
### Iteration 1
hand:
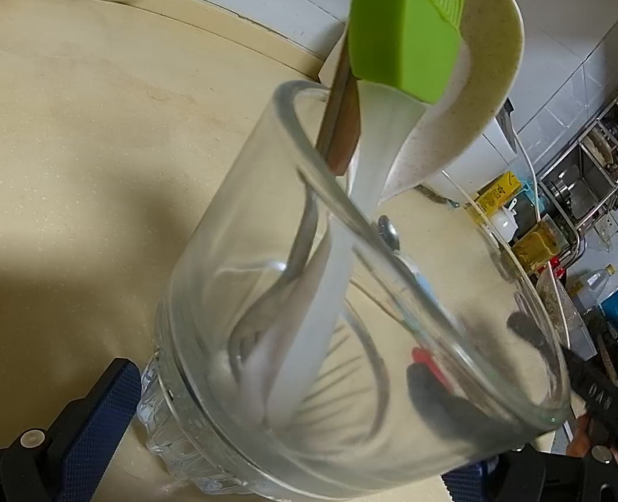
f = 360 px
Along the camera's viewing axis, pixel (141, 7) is 371 mm out.
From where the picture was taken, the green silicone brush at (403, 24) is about 46 mm away.
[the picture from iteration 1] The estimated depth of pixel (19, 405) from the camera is 78 mm.

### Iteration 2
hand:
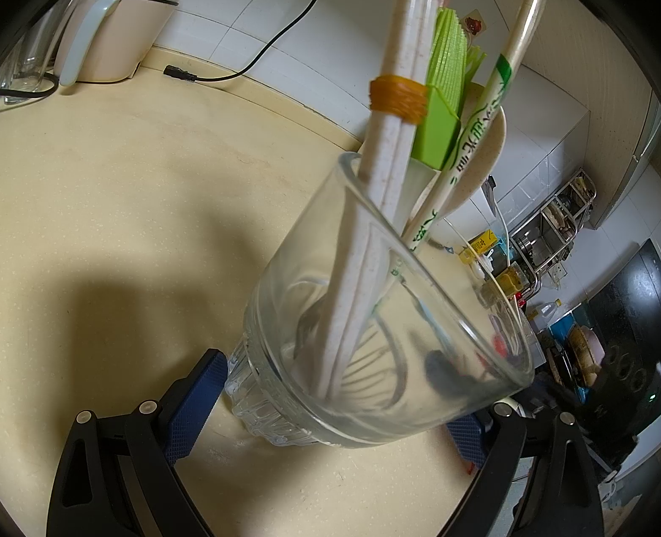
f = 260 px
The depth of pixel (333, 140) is 589 mm.

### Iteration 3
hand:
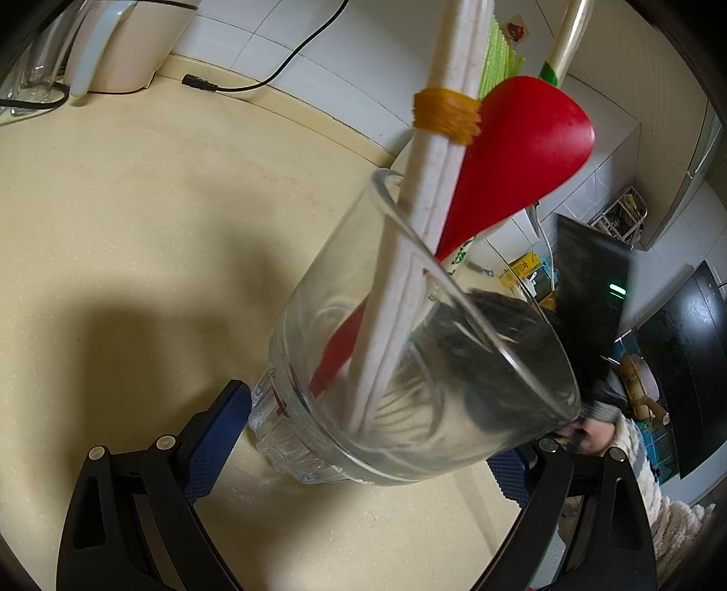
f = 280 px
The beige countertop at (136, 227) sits 164 mm from the camera.
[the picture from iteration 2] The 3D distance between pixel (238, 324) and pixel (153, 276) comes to 71 mm.
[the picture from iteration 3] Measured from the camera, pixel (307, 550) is 111 mm away.

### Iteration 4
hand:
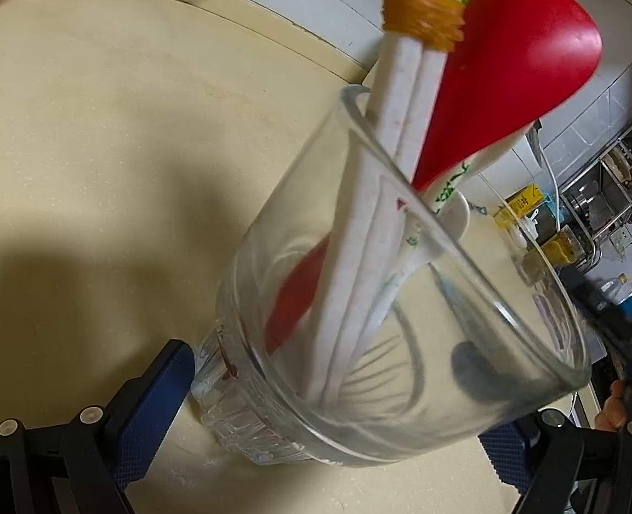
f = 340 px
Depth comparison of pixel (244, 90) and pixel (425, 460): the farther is pixel (244, 90).
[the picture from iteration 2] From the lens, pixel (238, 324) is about 175 mm away.
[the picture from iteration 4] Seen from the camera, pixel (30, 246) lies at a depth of 127 mm.
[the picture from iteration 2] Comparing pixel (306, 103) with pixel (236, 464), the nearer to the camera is pixel (236, 464).
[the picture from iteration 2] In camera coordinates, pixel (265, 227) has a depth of 262 mm.
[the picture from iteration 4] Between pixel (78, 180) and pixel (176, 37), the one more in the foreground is pixel (78, 180).
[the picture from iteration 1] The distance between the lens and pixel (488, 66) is 66 mm.
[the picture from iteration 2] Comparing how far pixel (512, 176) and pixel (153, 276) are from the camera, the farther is pixel (512, 176).
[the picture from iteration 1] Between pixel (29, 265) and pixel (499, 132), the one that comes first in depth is pixel (29, 265).
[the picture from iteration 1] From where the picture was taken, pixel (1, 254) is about 102 mm away.
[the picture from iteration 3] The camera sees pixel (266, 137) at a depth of 394 mm.
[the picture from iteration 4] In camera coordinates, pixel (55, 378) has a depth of 106 mm.
